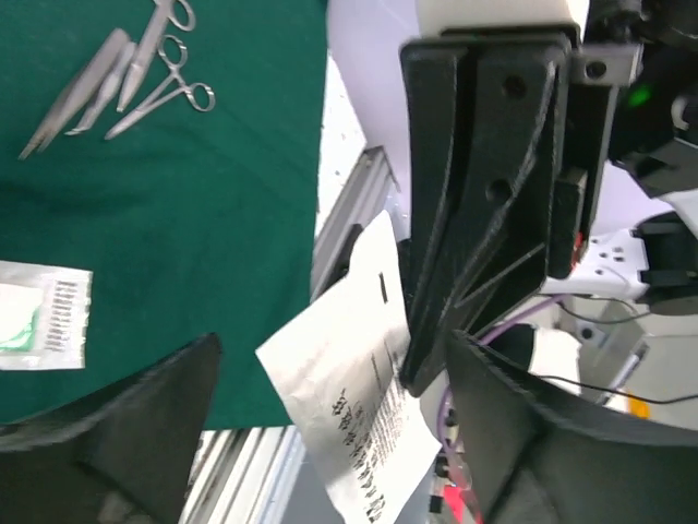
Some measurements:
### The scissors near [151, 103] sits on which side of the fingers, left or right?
left

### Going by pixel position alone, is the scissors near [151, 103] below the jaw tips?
no

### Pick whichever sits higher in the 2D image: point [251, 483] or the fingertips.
the fingertips

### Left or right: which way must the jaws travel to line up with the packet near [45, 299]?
left

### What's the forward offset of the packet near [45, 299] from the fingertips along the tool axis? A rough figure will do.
about 7 cm

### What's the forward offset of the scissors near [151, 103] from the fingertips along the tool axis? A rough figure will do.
about 23 cm

